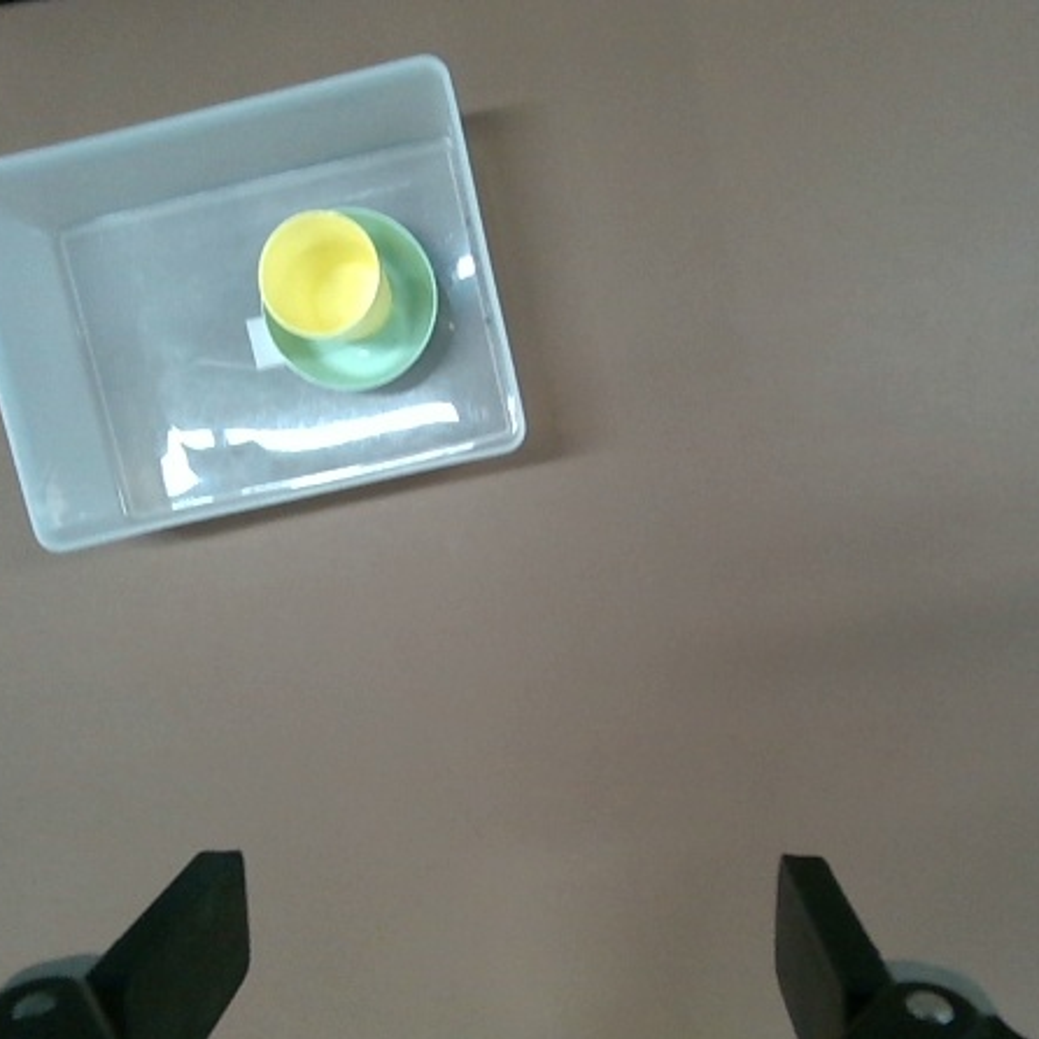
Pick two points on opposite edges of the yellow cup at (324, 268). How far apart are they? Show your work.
True span ≈ 8.2 cm
Edges: (324, 210), (324, 341)
Span in pixels = 341 - 210 = 131 px
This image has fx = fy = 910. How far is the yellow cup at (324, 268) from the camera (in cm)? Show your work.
Distance from the camera = focal length * true span / span in pixels = 910 * 8.2 / 131 = 57.0 cm
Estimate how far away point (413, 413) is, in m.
0.66
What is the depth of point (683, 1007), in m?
0.70
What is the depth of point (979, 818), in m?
0.68
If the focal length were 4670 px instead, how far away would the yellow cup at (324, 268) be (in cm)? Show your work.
Distance from the camera = focal length * true span / span in pixels = 4670 * 8.2 / 131 = 292.3 cm
